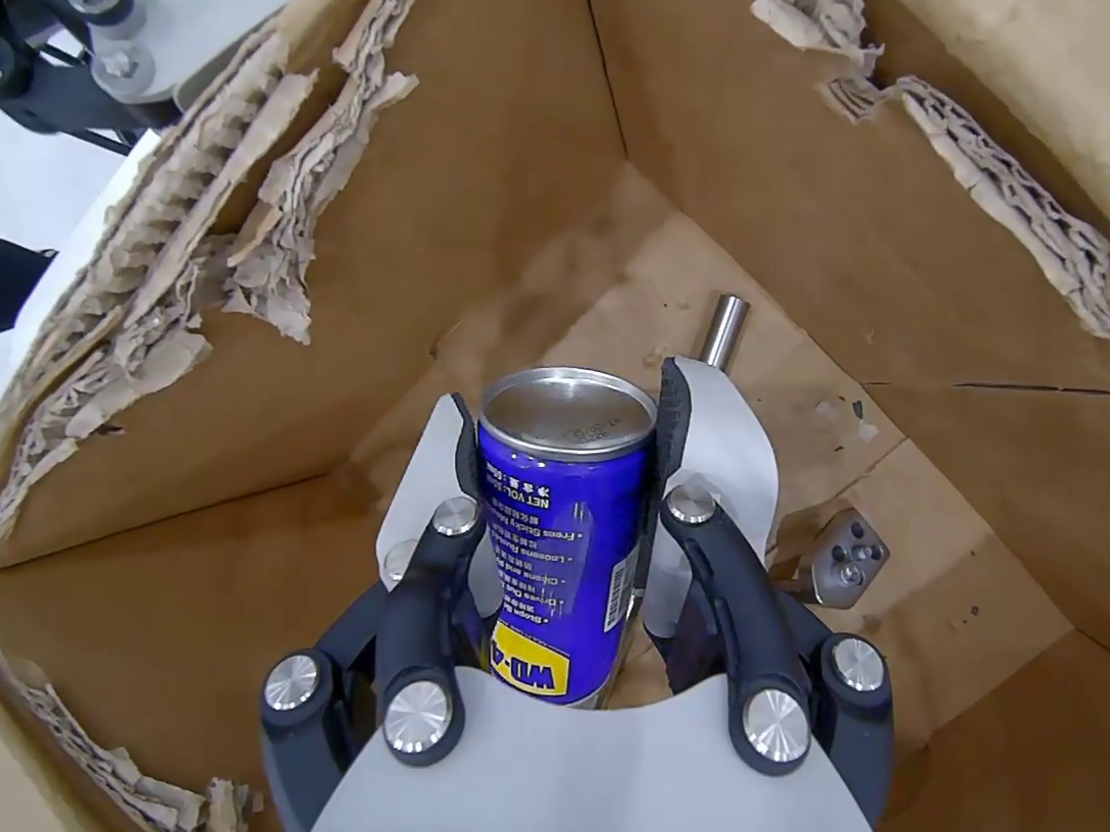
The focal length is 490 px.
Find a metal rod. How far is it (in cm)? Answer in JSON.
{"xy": [726, 328], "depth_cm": 21.1}
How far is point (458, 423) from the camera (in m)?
0.109
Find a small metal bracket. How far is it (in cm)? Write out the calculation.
Location: (844, 564)
Edge pixels: (814, 545), (869, 585)
Span in the image = √((869 - 814)² + (585 - 545)²) = 68 px
Real span ≈ 2.8 cm
Depth = focal length · real span / span in the image = 490 · 2.8 / 68 = 20.2 cm
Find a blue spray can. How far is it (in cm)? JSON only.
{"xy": [562, 517], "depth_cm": 10.5}
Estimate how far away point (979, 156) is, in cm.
7.0
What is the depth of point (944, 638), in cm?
21.7
